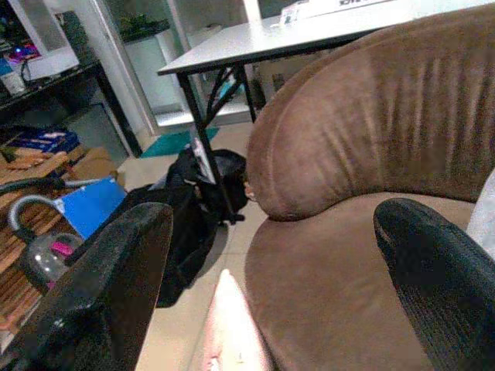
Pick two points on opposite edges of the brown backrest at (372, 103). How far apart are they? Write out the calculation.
Physical size ≈ 37.1 cm
Endpoints: (365, 36), (382, 190)
Apparent size = √((382 − 365)² + (190 − 36)²) = 155 px
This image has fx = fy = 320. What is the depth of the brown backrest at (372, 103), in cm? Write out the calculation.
Depth = focal length × physical size / apparent size = 320 × 37.1 / 155 = 76.6 cm
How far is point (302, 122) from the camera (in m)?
0.713
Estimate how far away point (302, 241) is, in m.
0.698
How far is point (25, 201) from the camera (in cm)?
117.6
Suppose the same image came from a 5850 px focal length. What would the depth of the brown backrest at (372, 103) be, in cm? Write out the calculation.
Depth = focal length × physical size / apparent size = 5850 × 37.1 / 155 = 1400.2 cm
